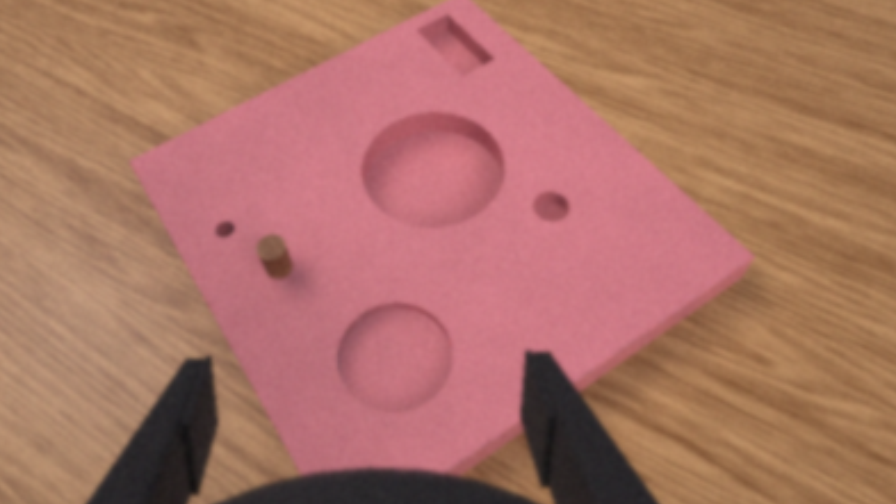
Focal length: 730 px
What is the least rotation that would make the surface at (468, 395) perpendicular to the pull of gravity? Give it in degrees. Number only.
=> 0
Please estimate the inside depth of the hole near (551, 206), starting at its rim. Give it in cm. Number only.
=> 0.6
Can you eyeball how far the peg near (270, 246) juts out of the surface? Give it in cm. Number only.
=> 1.3
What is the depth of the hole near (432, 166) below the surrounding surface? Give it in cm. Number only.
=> 1.1
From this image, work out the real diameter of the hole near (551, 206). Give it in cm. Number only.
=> 1.2
